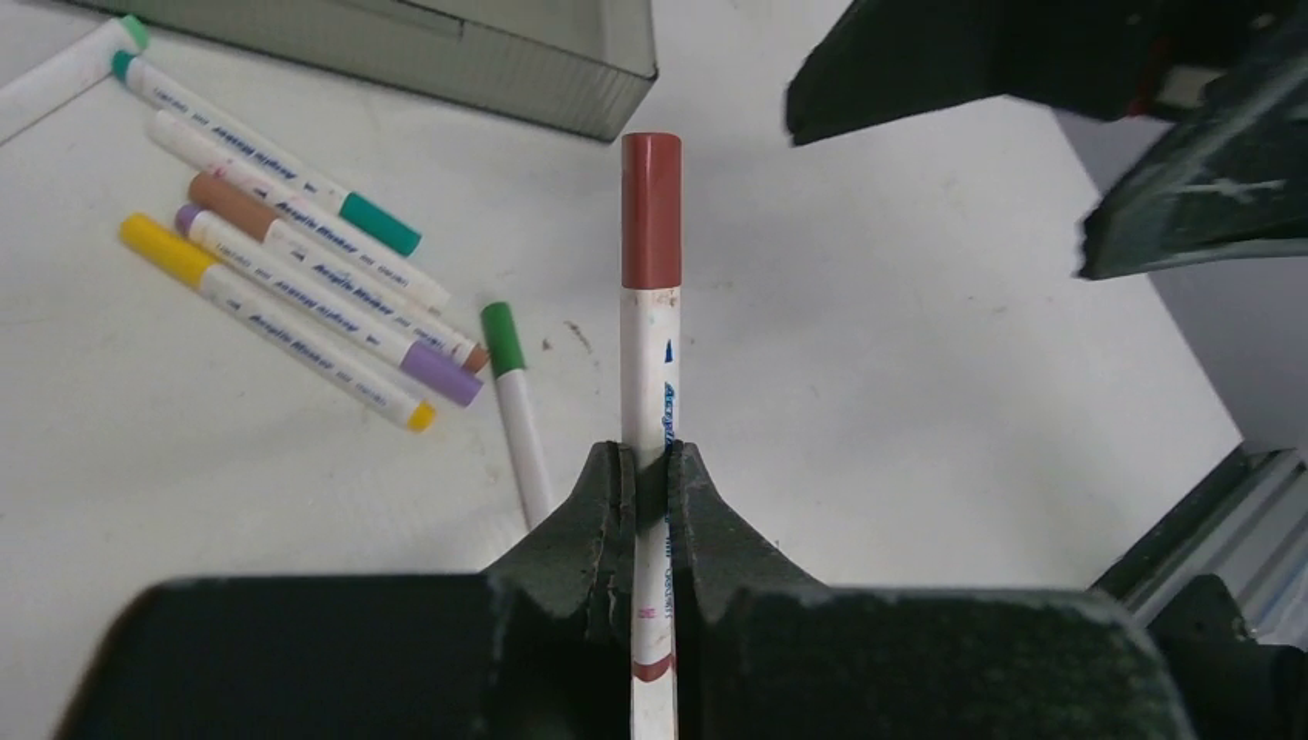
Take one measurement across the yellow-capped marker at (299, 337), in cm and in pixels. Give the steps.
Actual span ≈ 12.4 cm
Opposite edges: (122, 223), (431, 422)
Span in pixels = √((431 − 122)² + (422 − 223)²) = 368 px
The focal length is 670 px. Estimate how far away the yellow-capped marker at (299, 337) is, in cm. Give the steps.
Distance = focal length × actual span ÷ span in pixels = 670 × 12.4 ÷ 368 = 22.6 cm
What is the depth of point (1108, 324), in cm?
48.3
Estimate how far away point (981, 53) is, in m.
0.19
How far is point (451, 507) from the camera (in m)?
0.25
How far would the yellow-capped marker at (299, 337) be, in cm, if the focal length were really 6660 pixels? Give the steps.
Distance = focal length × actual span ÷ span in pixels = 6660 × 12.4 ÷ 368 = 224.4 cm
